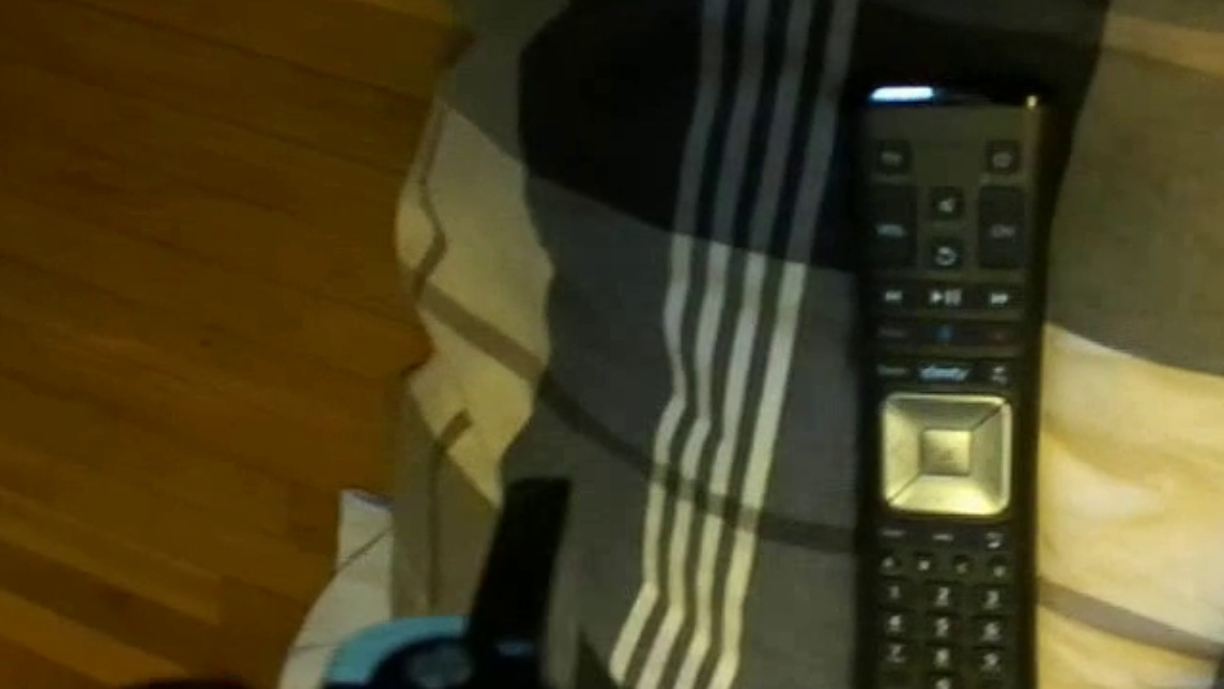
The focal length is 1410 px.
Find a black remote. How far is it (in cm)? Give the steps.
Location: (946, 617)
Opposite edges: (874, 423), (1037, 424)
Apparent span = sqrt((1037 - 874)**2 + (424 - 423)**2) = 163 px
Physical span ~ 4.1 cm
Depth = focal length * physical span / apparent span = 1410 * 4.1 / 163 = 35.5 cm
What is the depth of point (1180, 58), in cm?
32.1
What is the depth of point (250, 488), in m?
1.312
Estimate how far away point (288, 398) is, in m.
1.258
